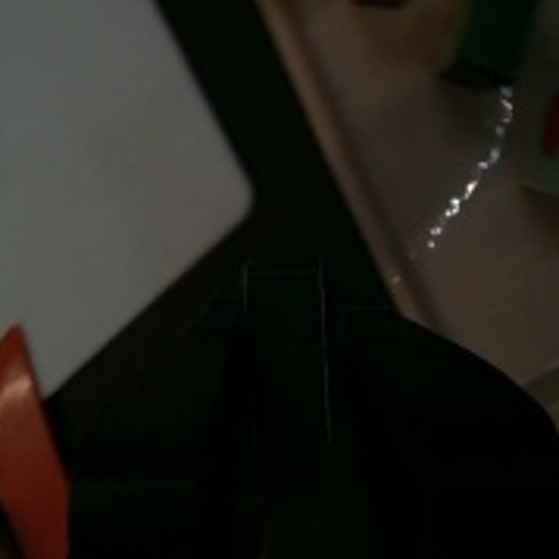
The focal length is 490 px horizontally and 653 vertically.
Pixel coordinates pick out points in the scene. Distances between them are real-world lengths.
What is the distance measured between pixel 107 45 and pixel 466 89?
14.8 cm

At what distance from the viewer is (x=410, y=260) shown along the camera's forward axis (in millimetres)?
207

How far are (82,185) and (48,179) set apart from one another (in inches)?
0.64

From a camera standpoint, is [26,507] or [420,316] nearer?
[420,316]

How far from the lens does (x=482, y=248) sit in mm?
204

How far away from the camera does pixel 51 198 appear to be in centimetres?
21.4

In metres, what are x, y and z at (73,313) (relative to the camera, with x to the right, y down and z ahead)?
(-0.096, 0.012, 0.223)

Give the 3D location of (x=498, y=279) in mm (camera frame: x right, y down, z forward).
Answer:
(91, 0, 206)

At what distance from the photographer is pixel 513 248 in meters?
0.202

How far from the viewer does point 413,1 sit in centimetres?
18.7

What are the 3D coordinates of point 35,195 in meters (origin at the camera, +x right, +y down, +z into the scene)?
(-0.110, -0.029, 0.215)

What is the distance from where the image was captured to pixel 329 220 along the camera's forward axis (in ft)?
0.678

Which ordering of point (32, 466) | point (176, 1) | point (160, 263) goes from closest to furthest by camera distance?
point (176, 1) → point (160, 263) → point (32, 466)

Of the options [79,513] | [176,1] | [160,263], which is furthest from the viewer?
[160,263]

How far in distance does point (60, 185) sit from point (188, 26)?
0.256 ft

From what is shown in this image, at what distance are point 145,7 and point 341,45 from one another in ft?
0.269

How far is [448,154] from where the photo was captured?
19.8cm

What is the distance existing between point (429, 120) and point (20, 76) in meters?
0.175

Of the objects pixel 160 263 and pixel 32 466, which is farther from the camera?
pixel 32 466

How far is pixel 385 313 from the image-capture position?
4.51 inches

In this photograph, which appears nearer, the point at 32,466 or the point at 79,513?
the point at 79,513

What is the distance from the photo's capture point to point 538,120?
0.191 m

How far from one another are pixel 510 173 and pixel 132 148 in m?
0.157
